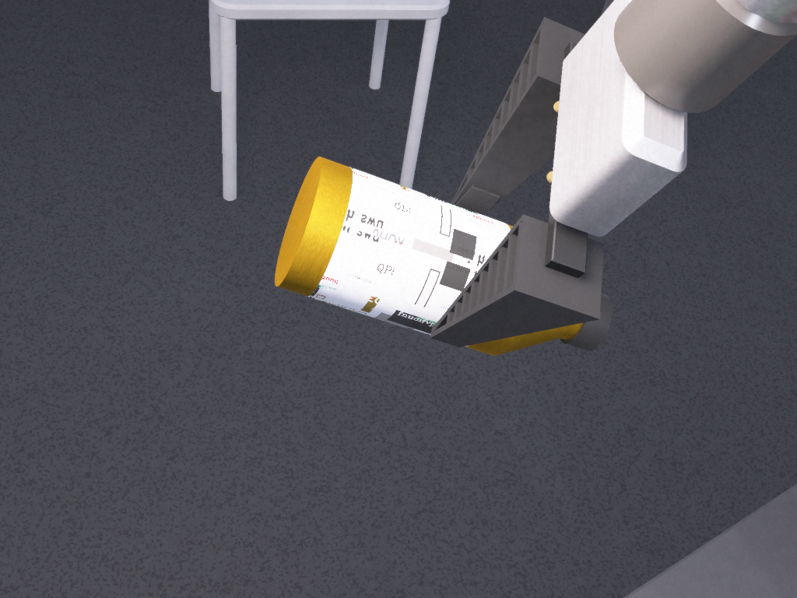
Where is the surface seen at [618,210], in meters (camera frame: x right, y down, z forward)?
(0.076, -0.031, 0.331)

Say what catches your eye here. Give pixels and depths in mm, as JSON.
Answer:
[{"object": "bottle", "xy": [397, 255], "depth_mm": 425}]

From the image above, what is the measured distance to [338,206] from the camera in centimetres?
41.9

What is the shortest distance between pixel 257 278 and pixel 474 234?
146.2 centimetres

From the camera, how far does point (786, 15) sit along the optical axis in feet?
0.89

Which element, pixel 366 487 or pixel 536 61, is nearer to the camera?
pixel 536 61

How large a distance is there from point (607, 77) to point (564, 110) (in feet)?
0.10

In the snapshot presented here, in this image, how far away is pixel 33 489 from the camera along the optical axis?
4.947 ft

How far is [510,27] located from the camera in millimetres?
2600

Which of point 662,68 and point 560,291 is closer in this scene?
point 662,68

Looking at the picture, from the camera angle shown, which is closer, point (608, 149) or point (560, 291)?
point (608, 149)

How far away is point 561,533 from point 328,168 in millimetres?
1260

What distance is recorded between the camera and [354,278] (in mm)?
426

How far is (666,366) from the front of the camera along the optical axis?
1844 mm

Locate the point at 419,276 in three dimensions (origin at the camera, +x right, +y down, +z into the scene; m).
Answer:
(0.010, -0.010, 0.429)

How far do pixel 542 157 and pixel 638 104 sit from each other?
12.1 cm

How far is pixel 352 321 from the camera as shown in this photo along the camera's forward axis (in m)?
1.82

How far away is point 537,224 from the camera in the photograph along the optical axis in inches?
13.90
